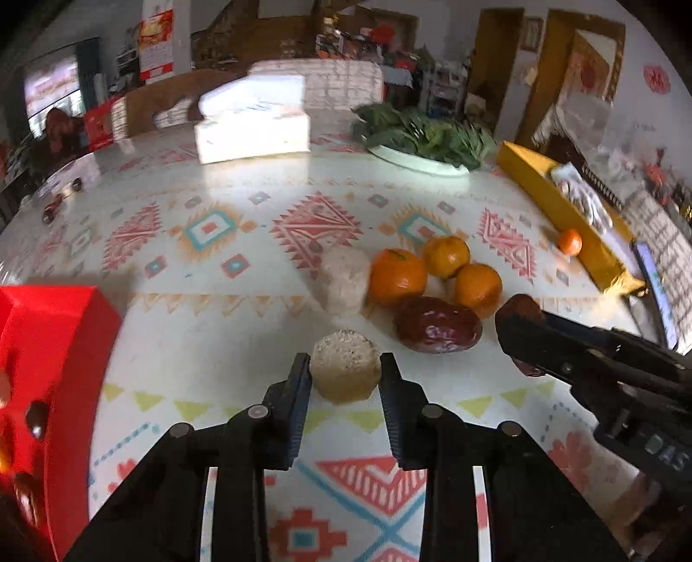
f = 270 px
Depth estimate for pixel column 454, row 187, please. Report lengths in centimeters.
28.0 cm
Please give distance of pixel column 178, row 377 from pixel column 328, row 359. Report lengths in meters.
0.088 m
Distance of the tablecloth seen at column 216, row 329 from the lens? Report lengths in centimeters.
14.2 cm
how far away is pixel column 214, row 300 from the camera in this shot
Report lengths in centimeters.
15.4 cm
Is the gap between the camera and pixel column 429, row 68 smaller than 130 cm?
no
